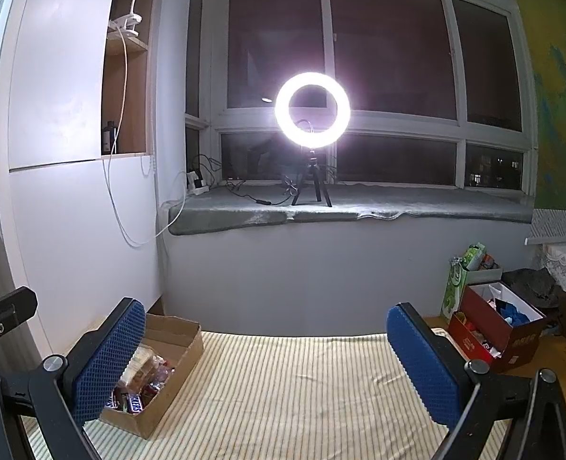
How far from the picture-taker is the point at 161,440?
0.302 metres

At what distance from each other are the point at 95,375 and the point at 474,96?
2090mm

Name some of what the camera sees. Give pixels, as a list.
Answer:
- ring light [313,110]

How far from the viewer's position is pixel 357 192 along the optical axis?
1.310 m

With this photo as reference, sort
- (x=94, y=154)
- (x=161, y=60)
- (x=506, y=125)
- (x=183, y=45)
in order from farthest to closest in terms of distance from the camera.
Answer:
1. (x=506, y=125)
2. (x=183, y=45)
3. (x=161, y=60)
4. (x=94, y=154)

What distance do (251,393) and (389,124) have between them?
1.552 m

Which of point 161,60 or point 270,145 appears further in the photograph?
point 270,145

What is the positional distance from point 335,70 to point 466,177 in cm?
104.6

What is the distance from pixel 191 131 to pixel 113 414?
1399 millimetres

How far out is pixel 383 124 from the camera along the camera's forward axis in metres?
1.528

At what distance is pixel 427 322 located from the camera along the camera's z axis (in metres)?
1.010

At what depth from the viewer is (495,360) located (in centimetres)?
61.7

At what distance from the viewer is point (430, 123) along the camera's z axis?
1508 mm

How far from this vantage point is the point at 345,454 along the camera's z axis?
0.973ft

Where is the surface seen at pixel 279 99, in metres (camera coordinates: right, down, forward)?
(-0.007, -0.430, 0.899)

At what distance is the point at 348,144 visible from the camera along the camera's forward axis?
158.0 centimetres

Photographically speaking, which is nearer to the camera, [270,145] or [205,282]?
[205,282]

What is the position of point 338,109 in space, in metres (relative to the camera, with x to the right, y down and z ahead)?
(0.193, -0.409, 0.927)
